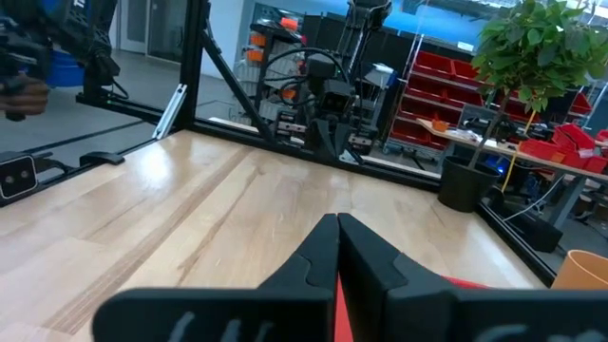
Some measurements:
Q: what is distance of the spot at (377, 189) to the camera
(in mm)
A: roughly 662 millimetres
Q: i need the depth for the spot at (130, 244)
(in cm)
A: roughly 32.9 centimetres
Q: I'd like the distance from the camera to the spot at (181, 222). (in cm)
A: roughly 38.9 centimetres
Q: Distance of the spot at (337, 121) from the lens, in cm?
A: roughly 52.3 centimetres
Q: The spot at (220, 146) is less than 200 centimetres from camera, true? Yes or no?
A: yes
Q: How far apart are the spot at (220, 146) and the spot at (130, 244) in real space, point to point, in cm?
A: roughly 38.2 centimetres
